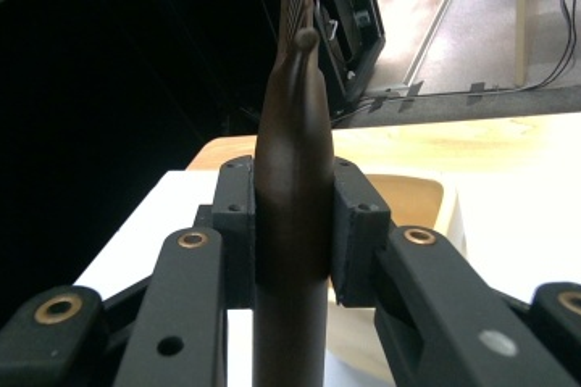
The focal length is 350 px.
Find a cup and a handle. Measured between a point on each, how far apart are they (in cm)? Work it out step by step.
Cup: at (423, 200), depth ≈ 18.9 cm
Handle: at (294, 162), depth ≈ 8.5 cm
Gap across the image ≈ 8.1 cm
Depth gap = 18.9 − 8.5 = 10.4 cm
Distance = √(gap across the image² + depth gap²) = √(8.1² + 10.4²) = 13.2 cm
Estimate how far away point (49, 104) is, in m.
0.987
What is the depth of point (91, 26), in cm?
108.6
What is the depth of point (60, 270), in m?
1.018
